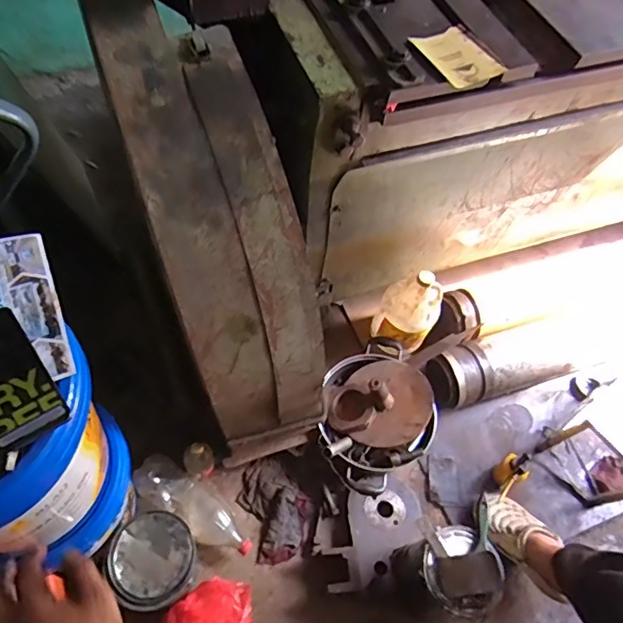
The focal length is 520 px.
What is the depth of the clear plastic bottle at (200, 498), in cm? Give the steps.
Edges: (135, 470), (251, 550)
Actual size ~ 32.5 cm
Size in pixels = sqrt((251 - 135)**2 + (550 - 470)**2) = 141 px
Depth = focal length * actual size / size in pixels = 520 * 32.5 / 141 = 119.9 cm
